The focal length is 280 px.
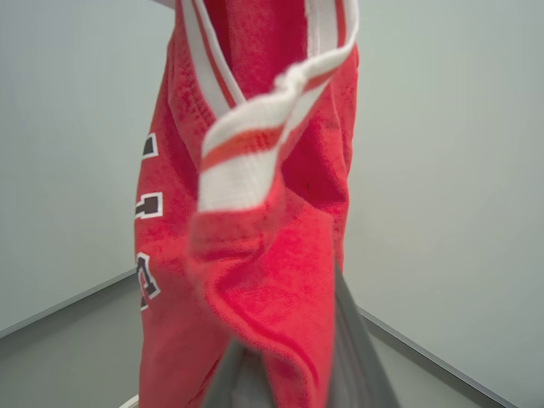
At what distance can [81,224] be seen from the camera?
0.549 m

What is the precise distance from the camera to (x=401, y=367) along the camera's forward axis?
0.664 meters

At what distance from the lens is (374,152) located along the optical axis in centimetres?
62.8

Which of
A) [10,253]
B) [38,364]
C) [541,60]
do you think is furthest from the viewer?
[38,364]

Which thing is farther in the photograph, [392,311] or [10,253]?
[392,311]

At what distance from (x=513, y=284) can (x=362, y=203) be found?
35.2 centimetres

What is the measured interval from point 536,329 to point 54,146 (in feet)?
3.150

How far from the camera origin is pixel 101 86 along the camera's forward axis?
1.633ft

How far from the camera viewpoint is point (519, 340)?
511 millimetres

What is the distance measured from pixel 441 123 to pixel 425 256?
291 millimetres

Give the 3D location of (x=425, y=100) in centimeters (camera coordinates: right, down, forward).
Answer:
(29.9, -20.3, 53.1)

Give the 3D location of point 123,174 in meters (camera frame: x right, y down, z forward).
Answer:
(-0.295, -0.058, 0.577)

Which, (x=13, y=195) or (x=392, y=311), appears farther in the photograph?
(x=392, y=311)

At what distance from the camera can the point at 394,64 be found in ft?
1.790

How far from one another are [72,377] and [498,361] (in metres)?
0.945

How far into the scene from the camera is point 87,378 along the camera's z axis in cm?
58.0

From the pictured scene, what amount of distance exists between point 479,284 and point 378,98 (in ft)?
1.481

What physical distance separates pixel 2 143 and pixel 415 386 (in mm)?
950

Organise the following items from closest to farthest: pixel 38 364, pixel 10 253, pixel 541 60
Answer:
1. pixel 541 60
2. pixel 10 253
3. pixel 38 364

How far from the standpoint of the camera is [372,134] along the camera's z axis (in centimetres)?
62.1

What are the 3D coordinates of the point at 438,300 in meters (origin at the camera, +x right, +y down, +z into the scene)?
(0.393, 0.225, 0.606)

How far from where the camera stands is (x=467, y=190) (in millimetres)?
524
